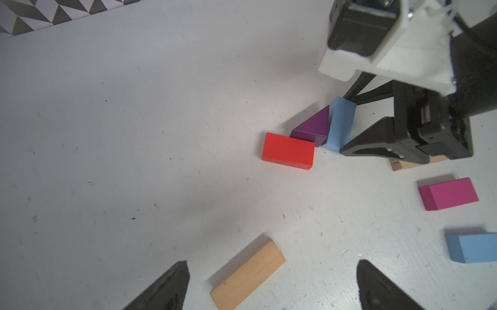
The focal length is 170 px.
<question>If this shot were displayed mirrored, like a selfie preview, is the plain tan wooden block at [230, 293] on the left or right of the teal block at [344, 111]?</question>
<answer>right</answer>
<question>Which is safer from a crop that removes the top part of the photo, the teal block at [344, 111] or the plain tan wooden block at [230, 293]?</question>
<answer>the plain tan wooden block</answer>
<question>In standard pixel coordinates, does the plain tan wooden block at [230, 293] have a larger x-coordinate than the teal block at [344, 111]?</question>
<answer>no</answer>
<question>After mirroring the image top-to-bottom, which would appear higher, the plain tan wooden block at [230, 293] or the teal block at [344, 111]?</question>
<answer>the plain tan wooden block</answer>
